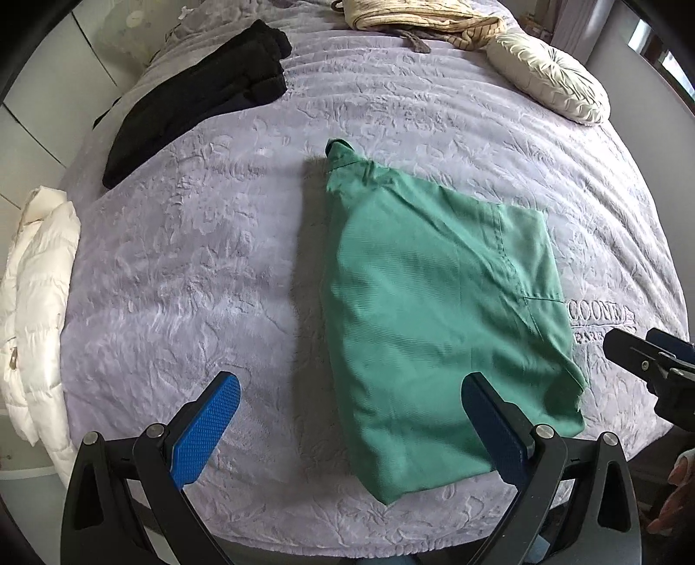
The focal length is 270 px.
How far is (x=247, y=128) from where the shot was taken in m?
0.354

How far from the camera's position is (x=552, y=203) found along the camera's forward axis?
306 mm

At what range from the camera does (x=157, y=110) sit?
33.3 centimetres

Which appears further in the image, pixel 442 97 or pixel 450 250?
pixel 442 97

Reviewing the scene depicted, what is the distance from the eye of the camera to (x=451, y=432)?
0.632 ft

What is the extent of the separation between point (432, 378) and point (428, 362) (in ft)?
0.046

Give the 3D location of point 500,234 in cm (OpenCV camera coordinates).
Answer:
(17.1, -7.0, 26.8)

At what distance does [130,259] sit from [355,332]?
1.172ft

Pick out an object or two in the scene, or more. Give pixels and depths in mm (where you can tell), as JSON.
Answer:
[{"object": "cream round cushion", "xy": [552, 78]}, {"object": "black garment", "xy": [195, 108], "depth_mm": 355}, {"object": "white puffy jacket", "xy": [34, 304]}, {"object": "lilac bedspread", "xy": [208, 270], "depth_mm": 297}, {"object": "green garment", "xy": [439, 313], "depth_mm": 233}]

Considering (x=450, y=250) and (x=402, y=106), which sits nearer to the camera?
(x=450, y=250)

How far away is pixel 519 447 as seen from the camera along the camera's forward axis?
2.36 inches

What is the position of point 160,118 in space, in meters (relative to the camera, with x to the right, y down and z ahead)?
(-0.378, -0.350, 0.341)

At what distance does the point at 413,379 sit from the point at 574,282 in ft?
0.910

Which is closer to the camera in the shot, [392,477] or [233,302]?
[392,477]

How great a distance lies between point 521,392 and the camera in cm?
20.7

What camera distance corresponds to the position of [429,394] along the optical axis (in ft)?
0.669

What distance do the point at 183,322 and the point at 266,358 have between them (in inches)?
4.70

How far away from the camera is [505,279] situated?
23.8cm
